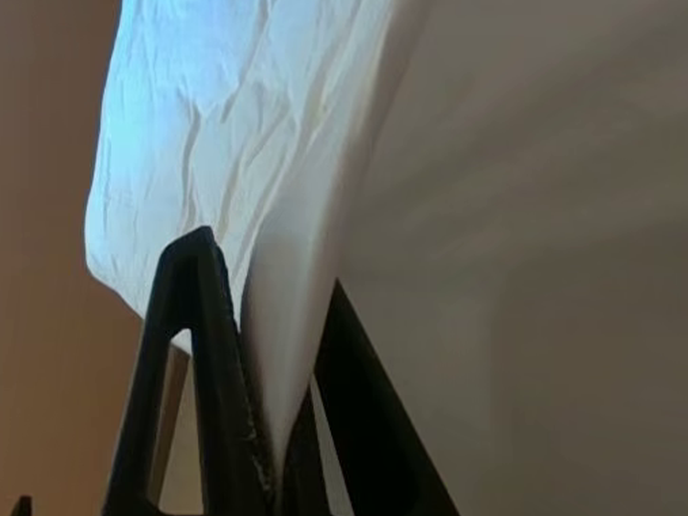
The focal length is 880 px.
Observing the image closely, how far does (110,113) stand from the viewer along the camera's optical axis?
1.405 m

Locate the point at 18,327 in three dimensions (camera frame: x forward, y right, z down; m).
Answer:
(2.224, -0.878, 0.186)

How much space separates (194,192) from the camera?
3.440 feet

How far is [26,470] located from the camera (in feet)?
7.435

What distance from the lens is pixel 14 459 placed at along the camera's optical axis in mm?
2247

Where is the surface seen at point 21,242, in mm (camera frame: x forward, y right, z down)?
(2213, -863, -44)

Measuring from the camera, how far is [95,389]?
7.685 ft

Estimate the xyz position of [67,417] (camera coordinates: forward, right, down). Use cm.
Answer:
(231.0, -77.1, 44.1)

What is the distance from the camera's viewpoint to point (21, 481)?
224.7 centimetres

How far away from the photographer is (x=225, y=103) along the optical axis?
1.017m

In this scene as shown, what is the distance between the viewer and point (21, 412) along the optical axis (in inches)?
88.42

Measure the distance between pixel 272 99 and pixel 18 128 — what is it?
4.991 feet

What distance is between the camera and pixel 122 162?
1332mm
